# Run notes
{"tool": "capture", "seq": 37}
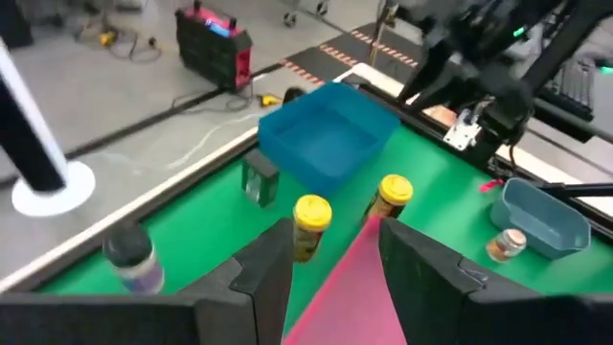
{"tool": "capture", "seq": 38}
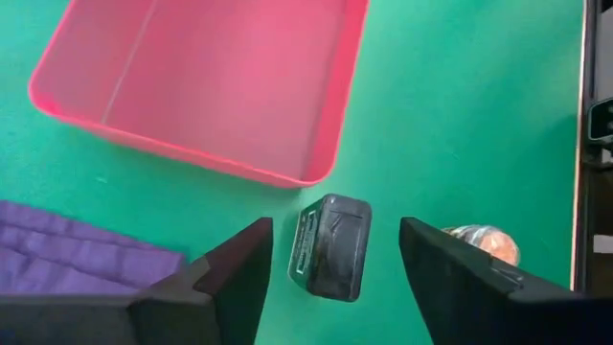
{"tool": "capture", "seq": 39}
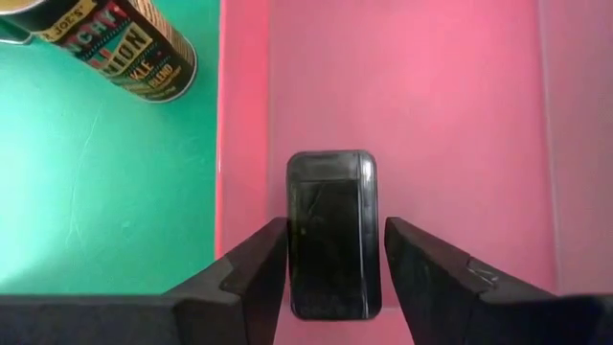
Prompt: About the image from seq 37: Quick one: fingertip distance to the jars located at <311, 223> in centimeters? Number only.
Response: 28.7

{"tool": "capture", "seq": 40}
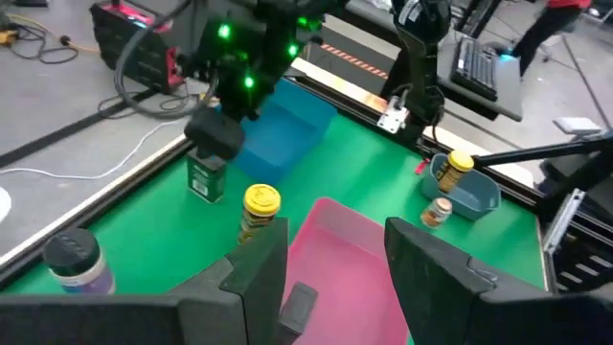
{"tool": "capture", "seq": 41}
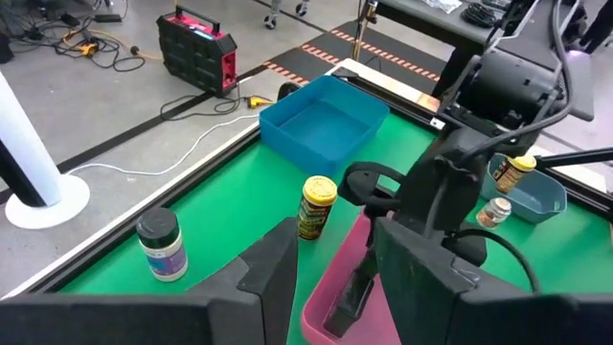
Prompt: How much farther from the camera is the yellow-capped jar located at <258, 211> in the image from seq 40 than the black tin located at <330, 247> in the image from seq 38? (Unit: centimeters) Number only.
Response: 23.5

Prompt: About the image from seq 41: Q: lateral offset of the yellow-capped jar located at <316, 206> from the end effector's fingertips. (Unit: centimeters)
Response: left by 0.1

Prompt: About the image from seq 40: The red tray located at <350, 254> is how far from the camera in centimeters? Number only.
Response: 52.6

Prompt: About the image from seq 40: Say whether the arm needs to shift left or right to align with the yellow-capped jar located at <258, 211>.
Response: left

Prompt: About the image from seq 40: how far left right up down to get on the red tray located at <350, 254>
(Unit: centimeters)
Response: right by 5.8, then down by 25.0

